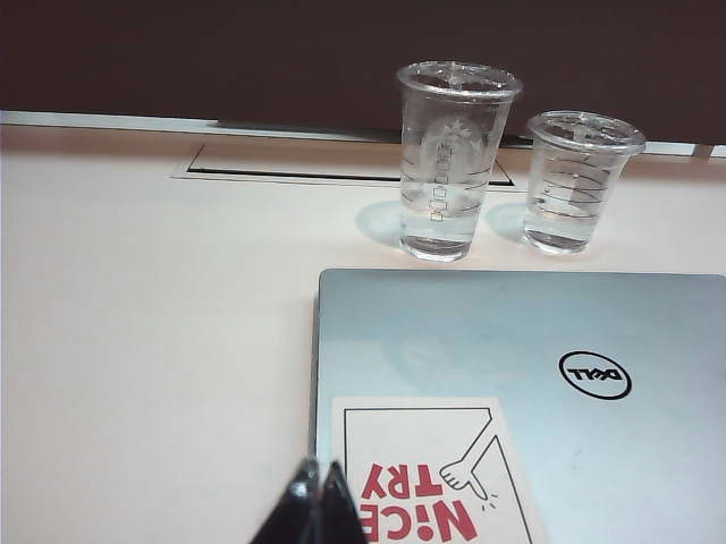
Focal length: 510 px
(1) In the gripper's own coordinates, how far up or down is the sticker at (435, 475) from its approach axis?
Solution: 11.7 cm down.
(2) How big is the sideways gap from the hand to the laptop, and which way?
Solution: 14.4 cm to the right.
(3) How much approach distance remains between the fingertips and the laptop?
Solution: Roughly 17.9 cm.
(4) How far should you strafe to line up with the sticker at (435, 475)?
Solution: 3.7 cm to the right.
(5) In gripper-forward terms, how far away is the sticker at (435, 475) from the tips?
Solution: Roughly 9.8 cm.
